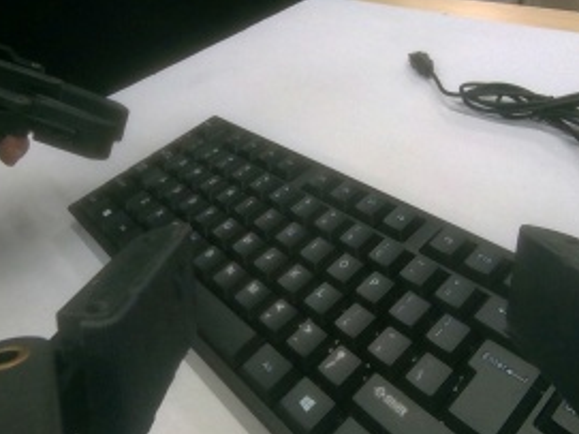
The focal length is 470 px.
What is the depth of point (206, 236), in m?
0.262
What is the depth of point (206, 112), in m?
0.411
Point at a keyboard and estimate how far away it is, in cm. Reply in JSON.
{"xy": [355, 343], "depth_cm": 18.9}
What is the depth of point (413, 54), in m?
0.404
